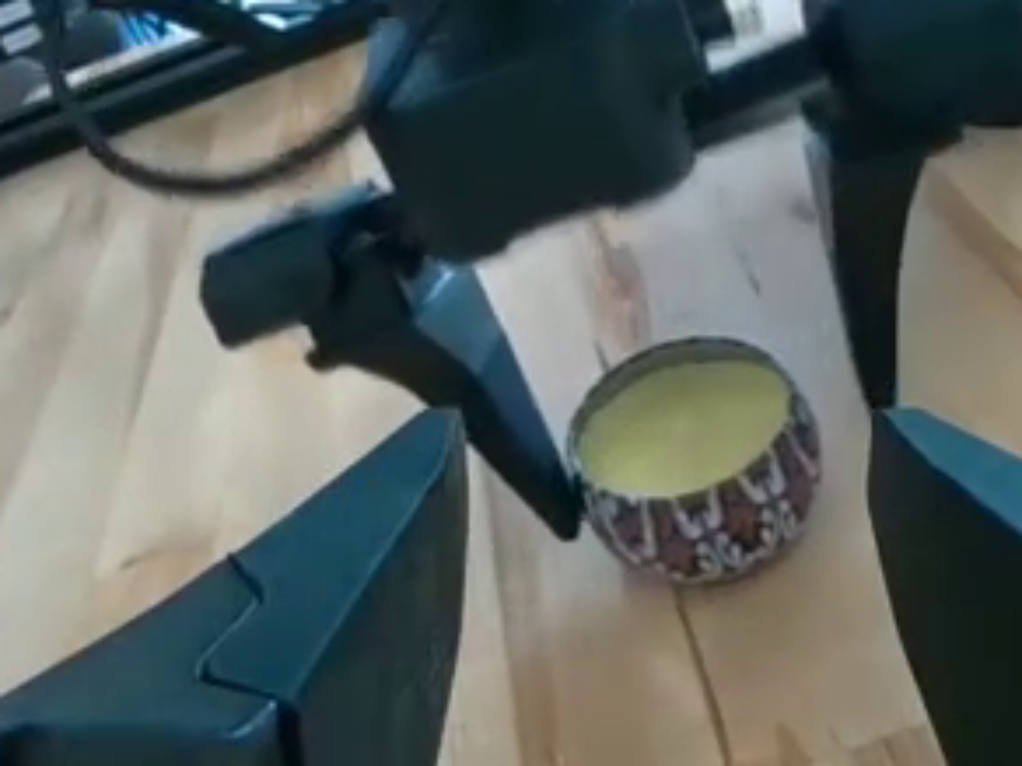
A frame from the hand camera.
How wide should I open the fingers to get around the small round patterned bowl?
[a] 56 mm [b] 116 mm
a

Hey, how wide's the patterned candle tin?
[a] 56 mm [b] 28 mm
a

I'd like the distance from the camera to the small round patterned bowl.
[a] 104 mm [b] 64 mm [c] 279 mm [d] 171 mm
c

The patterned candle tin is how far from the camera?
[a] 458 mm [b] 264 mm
b

